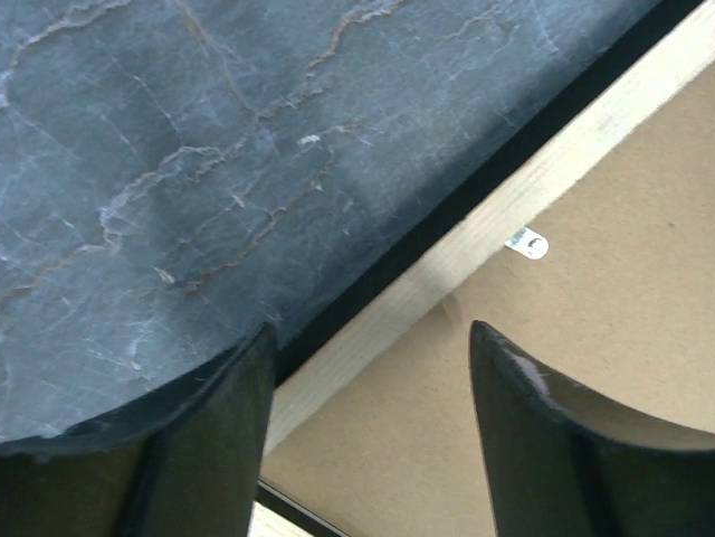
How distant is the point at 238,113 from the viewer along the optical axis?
131mm

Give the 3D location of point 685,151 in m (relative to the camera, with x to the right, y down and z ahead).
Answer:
(0.108, -0.039, 0.153)

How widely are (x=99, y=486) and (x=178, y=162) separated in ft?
0.32

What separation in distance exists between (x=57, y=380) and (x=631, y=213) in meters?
0.19

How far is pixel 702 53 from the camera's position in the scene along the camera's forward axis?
0.400ft

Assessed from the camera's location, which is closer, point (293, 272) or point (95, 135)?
point (95, 135)

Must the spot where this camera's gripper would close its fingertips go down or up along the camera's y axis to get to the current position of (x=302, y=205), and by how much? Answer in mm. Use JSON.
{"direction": "up", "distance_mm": 38}

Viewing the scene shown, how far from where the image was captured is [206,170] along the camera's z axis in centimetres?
13.5

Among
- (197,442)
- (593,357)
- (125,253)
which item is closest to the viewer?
(197,442)

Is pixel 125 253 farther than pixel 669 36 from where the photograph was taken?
Yes

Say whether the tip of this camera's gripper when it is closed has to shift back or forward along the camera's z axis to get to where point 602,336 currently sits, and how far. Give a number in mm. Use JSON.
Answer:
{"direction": "forward", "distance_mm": 28}

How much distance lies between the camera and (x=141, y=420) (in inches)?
3.07

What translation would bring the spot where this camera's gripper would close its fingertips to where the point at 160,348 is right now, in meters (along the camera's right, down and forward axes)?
(-0.066, 0.006, 0.004)

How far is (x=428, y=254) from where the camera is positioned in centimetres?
13.3

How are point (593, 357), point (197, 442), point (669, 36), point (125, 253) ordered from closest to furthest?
1. point (197, 442)
2. point (669, 36)
3. point (125, 253)
4. point (593, 357)

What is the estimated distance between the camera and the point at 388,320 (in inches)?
5.50

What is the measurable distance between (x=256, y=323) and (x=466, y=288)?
0.07m

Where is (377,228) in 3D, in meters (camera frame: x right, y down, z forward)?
(0.006, -0.012, 0.149)

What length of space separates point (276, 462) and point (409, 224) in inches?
3.86

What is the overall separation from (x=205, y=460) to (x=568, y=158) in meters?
0.11

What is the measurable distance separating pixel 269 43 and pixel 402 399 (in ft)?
0.40

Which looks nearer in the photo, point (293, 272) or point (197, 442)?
point (197, 442)

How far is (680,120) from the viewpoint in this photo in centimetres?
14.9

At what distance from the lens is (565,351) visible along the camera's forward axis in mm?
177

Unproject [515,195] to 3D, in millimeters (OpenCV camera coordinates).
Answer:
(43, -20, 129)

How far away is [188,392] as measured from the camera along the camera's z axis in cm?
9.2

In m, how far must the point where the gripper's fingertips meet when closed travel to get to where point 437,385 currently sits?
0.04
